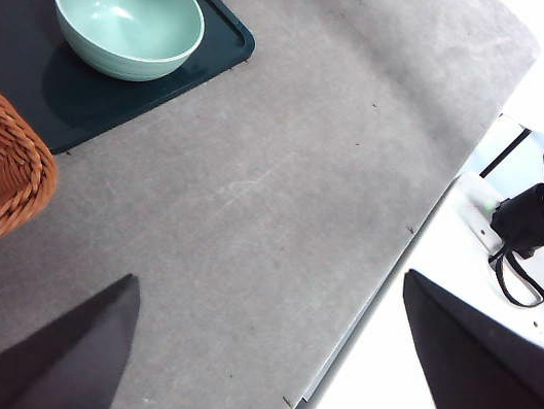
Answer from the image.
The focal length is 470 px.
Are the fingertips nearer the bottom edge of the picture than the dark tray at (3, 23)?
Yes.

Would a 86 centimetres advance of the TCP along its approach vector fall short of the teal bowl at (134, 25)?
no

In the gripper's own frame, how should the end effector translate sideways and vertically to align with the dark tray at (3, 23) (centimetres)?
Aligning the claw with the dark tray at (3, 23) in the gripper's own frame takes 22.4 centimetres left and 5.1 centimetres up.

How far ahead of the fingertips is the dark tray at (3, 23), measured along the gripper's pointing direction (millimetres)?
Something like 303 millimetres.

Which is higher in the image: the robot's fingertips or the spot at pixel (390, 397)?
In the image, the robot's fingertips appear higher than the spot at pixel (390, 397).

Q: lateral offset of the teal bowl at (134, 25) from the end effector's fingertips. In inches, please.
Roughly 5.3 inches left for the teal bowl at (134, 25).

